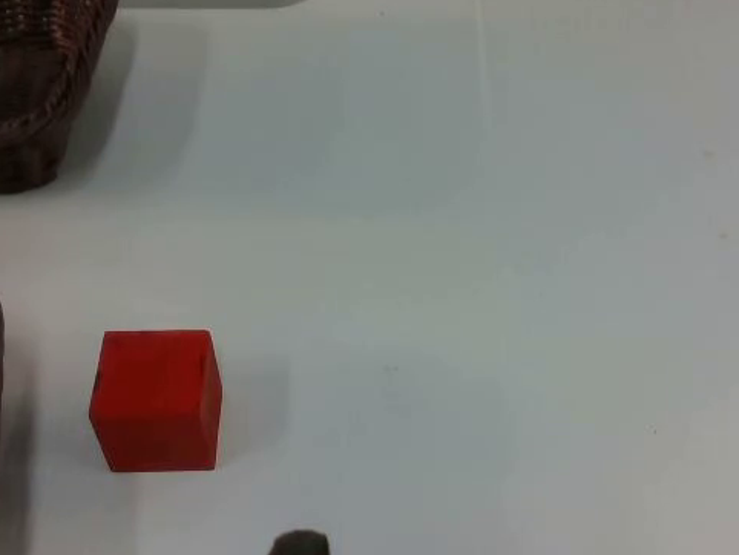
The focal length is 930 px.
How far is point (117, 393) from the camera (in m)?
0.407
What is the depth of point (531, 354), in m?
0.485
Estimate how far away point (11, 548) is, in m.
0.418
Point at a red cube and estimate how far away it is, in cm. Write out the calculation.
Pixel: (154, 413)
Edges: (155, 331), (155, 469)
Apparent span = 469 − 331 = 138 px
Physical span ≈ 6.5 cm
Depth = focal length × physical span ÷ apparent span = 930 × 6.5 ÷ 138 = 43.8 cm
